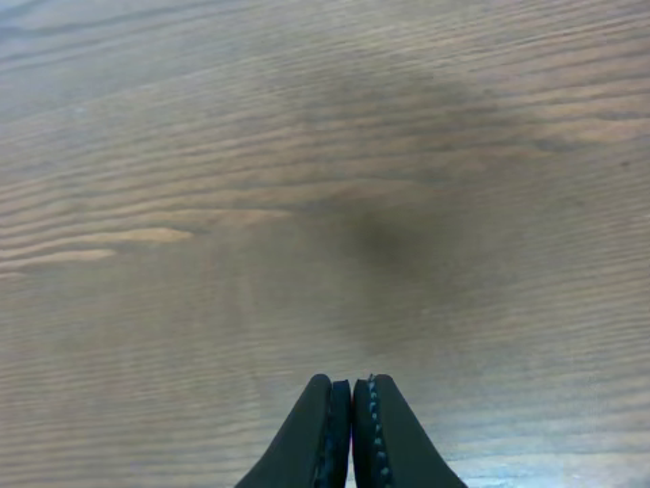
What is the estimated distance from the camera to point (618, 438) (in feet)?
0.73

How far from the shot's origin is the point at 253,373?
27.8 centimetres

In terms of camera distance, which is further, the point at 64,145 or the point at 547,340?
the point at 64,145

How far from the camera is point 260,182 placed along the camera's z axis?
0.32 meters

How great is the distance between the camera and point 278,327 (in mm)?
283

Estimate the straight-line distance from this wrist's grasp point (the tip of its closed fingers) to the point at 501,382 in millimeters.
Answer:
181

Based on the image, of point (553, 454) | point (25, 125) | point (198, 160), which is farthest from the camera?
point (25, 125)

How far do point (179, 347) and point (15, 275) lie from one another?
15.1cm

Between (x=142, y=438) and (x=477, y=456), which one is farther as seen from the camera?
(x=142, y=438)

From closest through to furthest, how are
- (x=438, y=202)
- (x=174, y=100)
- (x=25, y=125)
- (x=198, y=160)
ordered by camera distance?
(x=438, y=202) < (x=198, y=160) < (x=174, y=100) < (x=25, y=125)

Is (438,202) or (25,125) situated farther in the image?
(25,125)

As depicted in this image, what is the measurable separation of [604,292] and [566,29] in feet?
0.61

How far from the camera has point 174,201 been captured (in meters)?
0.33

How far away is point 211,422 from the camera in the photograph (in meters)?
0.28

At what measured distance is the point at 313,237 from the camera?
29.5cm

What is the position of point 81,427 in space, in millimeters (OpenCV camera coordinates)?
(-158, 120, 294)

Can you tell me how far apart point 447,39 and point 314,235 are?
0.571ft

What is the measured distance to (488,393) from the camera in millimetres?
243

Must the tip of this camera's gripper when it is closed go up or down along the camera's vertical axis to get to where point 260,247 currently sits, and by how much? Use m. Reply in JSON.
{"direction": "up", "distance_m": 0.032}

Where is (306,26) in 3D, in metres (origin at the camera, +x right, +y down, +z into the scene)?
(-0.014, -0.172, 0.349)

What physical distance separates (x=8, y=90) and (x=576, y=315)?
48.6 centimetres

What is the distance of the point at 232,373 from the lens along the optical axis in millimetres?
281

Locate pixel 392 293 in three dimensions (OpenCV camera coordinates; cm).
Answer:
(4.2, 3.1, 27.2)

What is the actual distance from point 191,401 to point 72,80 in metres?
0.29

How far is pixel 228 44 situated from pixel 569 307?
1.046 feet

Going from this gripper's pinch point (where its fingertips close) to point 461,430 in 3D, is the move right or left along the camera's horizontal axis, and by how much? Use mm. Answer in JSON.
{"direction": "right", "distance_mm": 71}

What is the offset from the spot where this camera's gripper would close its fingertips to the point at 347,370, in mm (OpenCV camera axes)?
(9, 42, 170)
